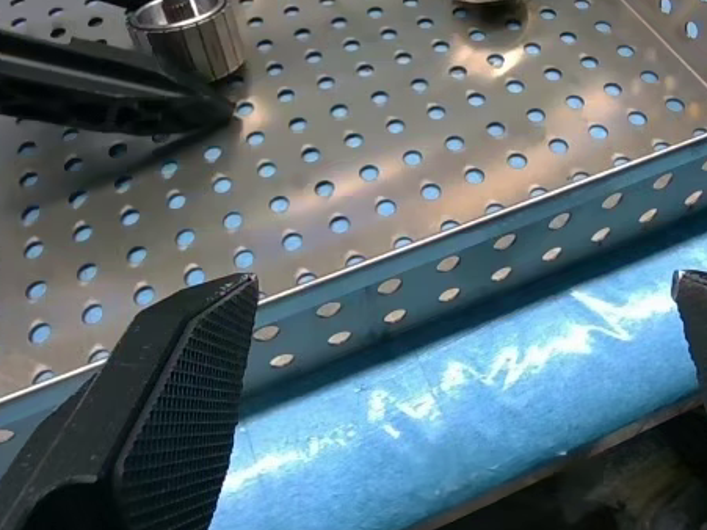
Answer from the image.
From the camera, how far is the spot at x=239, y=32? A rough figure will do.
24 cm
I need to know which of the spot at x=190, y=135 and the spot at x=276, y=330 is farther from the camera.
the spot at x=190, y=135
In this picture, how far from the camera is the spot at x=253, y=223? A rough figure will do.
19 cm
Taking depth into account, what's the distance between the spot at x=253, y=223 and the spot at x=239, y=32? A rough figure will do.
9 cm
